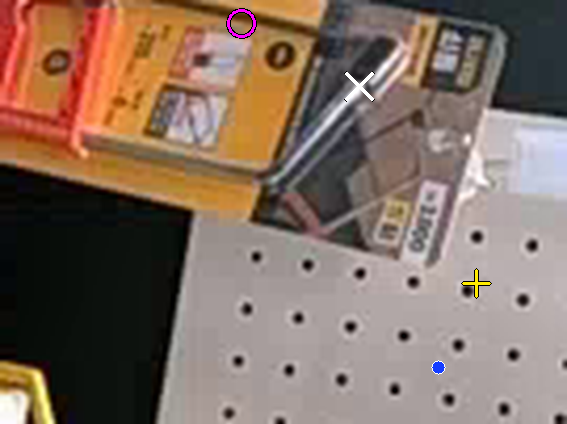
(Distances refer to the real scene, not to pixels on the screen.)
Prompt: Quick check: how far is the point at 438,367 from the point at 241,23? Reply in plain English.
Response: I get 20.2 centimeters.

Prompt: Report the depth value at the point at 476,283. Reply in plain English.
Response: It's about 47.7 centimeters away.

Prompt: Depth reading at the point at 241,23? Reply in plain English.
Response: Looks like 46.2 centimeters.

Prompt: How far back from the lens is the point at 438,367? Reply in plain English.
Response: 47.4 centimeters from the camera.

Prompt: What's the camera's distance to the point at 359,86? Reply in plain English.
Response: The camera is 43.2 centimeters from the point at 359,86.

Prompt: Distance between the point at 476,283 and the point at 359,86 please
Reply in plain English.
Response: Roughly 12.5 centimeters.

